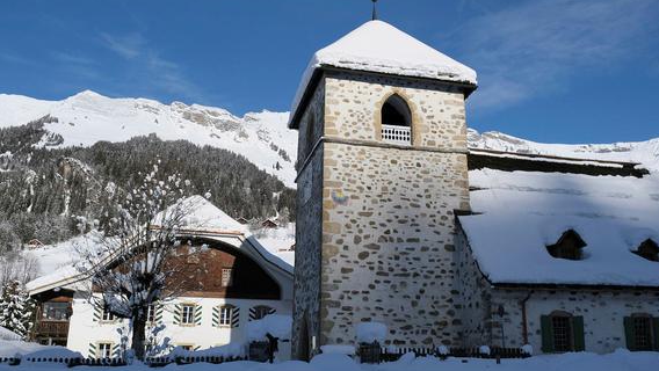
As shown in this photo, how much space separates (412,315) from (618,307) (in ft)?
18.8

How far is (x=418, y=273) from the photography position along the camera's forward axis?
703 inches

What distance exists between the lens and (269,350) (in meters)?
15.0

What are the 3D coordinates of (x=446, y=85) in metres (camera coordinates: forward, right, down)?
(19.79, 3.83, -3.30)

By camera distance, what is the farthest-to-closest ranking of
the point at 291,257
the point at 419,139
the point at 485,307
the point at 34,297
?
the point at 291,257, the point at 34,297, the point at 419,139, the point at 485,307

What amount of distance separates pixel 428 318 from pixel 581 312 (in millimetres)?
4175

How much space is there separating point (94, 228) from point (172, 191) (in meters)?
4.05

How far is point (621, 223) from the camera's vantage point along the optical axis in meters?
19.2

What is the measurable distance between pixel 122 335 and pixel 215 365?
22.6 metres

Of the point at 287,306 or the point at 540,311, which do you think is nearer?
the point at 540,311

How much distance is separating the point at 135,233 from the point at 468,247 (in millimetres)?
13414

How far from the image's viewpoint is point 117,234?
23.2 m

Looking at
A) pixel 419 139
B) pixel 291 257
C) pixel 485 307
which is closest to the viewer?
pixel 485 307

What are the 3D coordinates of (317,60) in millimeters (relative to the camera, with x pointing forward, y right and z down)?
(18659, -376, -3859)

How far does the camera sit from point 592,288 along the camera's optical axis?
16.3 metres

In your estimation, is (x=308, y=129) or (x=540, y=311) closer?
(x=540, y=311)

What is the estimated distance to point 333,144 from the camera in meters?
18.5

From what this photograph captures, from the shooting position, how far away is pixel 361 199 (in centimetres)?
1818

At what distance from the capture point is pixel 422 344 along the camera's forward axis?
56.3ft

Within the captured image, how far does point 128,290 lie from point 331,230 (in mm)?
7897

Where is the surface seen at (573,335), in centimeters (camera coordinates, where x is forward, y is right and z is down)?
(1632, 661, 407)

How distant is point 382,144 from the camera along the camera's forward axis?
18752 millimetres

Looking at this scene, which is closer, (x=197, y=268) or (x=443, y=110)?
(x=443, y=110)
